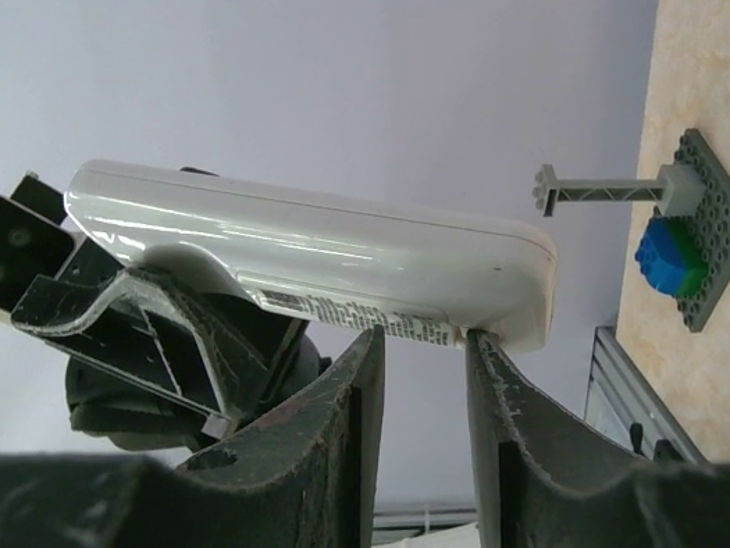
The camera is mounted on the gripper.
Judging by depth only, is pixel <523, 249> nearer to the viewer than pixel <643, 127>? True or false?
True
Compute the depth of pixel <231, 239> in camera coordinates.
About 154 mm
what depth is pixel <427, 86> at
About 646 mm
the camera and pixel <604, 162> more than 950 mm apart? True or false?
False
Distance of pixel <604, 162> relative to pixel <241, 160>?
About 414 mm
